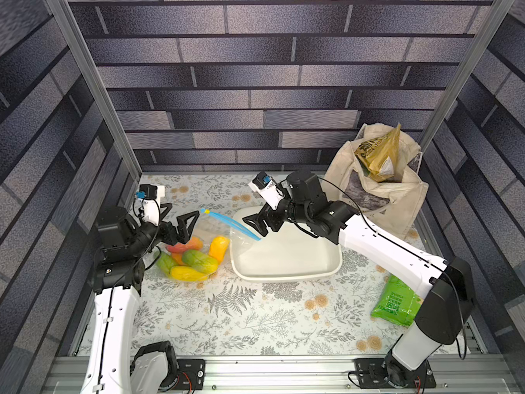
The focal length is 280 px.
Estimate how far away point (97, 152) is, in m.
0.980
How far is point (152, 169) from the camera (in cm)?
126.8
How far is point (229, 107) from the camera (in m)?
1.037
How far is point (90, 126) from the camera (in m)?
0.940
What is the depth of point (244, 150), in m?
1.182
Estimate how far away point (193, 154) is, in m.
1.203
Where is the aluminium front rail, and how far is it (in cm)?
(291, 376), 77.4 cm
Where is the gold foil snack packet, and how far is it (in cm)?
(376, 155), 94.8 cm
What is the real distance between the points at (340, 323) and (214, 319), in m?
0.376
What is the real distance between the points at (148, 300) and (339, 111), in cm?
92.7
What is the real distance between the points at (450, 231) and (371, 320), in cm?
44.3
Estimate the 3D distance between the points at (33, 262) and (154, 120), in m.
0.612
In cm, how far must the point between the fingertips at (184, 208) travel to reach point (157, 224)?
10.4
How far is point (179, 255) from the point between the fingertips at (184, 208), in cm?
23.5
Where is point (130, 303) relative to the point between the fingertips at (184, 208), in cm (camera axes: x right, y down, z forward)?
-3.3, 15.7, -24.3
